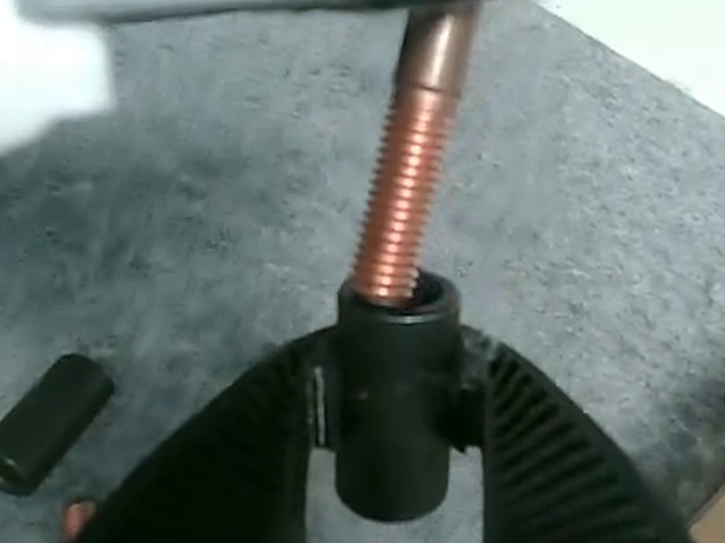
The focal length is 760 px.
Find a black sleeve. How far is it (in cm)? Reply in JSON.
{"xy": [392, 424], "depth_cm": 11.8}
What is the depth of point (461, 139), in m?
0.365
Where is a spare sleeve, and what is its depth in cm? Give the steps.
Location: (41, 420)
Edge pixels: (19, 401), (69, 447)
Size in pixels = √((69 − 19)² + (447 − 401)²) = 68 px
Physical size ≈ 1.7 cm
Distance = focal length × physical size ÷ size in pixels = 760 × 1.7 ÷ 68 = 19.0 cm
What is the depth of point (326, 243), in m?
0.285
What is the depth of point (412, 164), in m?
0.115
